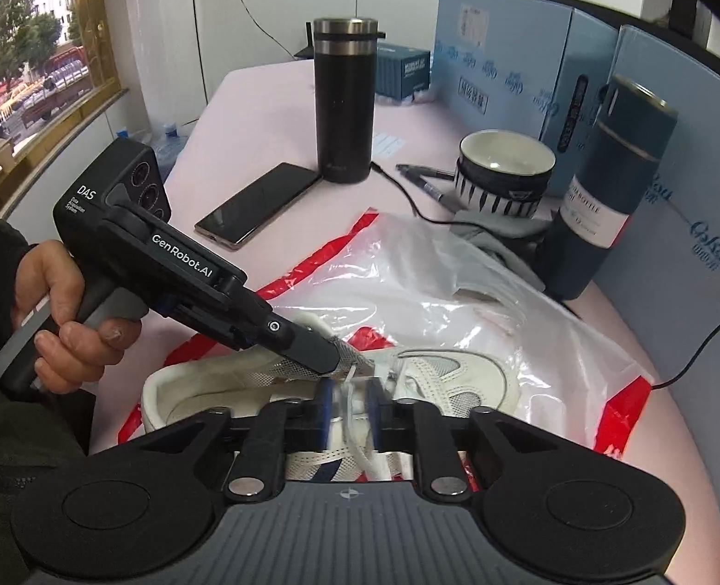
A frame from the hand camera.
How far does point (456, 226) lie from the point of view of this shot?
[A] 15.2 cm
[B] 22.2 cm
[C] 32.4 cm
[C]

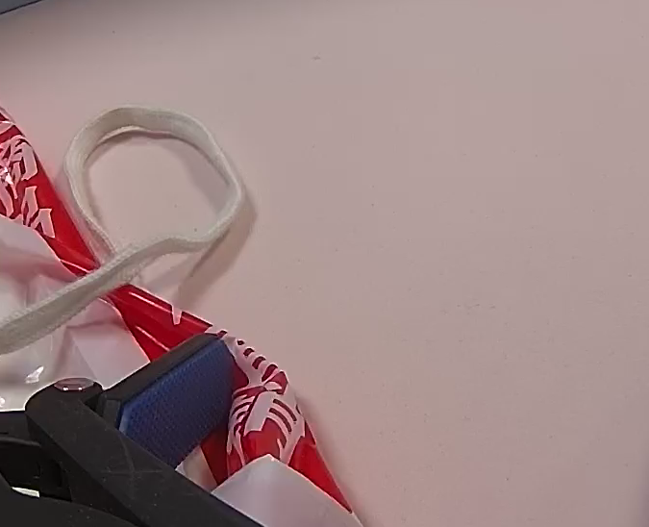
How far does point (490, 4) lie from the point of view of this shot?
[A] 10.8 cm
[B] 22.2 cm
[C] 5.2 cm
[B]

